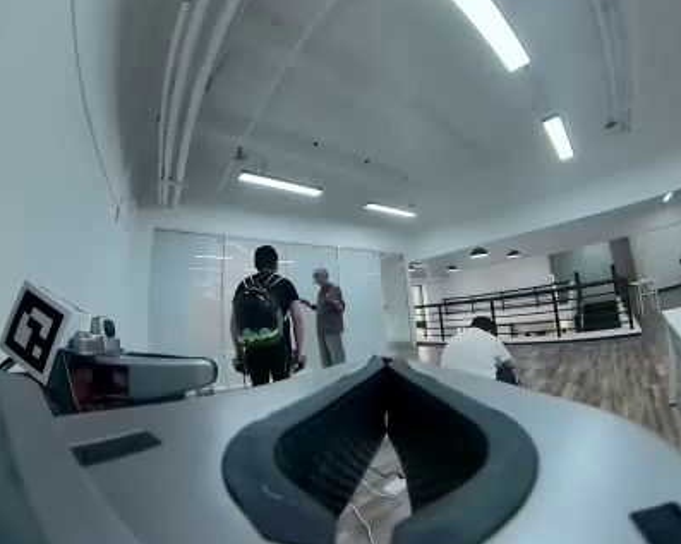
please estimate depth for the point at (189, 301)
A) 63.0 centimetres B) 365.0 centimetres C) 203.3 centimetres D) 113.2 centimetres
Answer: B) 365.0 centimetres
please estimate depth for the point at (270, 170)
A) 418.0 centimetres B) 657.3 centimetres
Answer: A) 418.0 centimetres
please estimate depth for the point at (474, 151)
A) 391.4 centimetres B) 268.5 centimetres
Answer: A) 391.4 centimetres
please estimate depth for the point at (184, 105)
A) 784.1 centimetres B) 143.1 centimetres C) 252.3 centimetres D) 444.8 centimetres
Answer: C) 252.3 centimetres
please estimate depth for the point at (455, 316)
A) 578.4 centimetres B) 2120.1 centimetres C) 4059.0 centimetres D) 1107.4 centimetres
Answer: A) 578.4 centimetres
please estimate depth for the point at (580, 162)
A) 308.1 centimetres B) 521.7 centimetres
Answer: A) 308.1 centimetres
